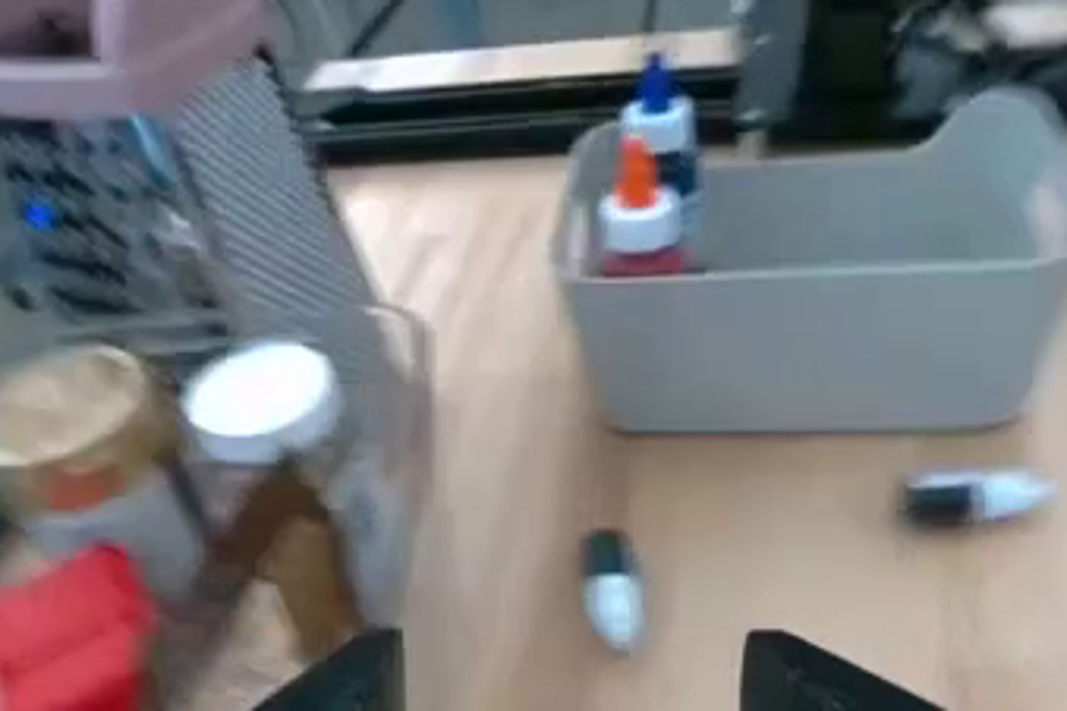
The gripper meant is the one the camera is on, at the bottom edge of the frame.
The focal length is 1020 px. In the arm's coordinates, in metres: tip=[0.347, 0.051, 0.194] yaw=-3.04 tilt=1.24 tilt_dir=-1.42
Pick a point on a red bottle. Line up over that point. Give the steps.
Red bottle: at (643, 209)
Where the gripper would land: below the image
Offset right in the image ≈ 0.035 m
Offset up in the image ≈ 0.287 m
Image right, in the arm's axes = (cos(yaw), sin(yaw)) = (cos(-3.04), sin(-3.04)) = (-0.995, -0.101)
Image up, in the arm's axes = (-sin(yaw), cos(yaw)) = (0.101, -0.995)
Move = offset right × image right + offset up × image up = 0.035 × (-0.995, -0.101) + 0.287 × (0.101, -0.995) = (-0.006, -0.289) m
Target = tip + move = (0.347, 0.051) + (-0.006, -0.289) = (0.341, -0.238) m
Length of the move = √((-0.006)² + (-0.289)²) = 0.289 m
Lined up to begin with (within 0.02 m)? 0.289 ≥ 0.02, so no
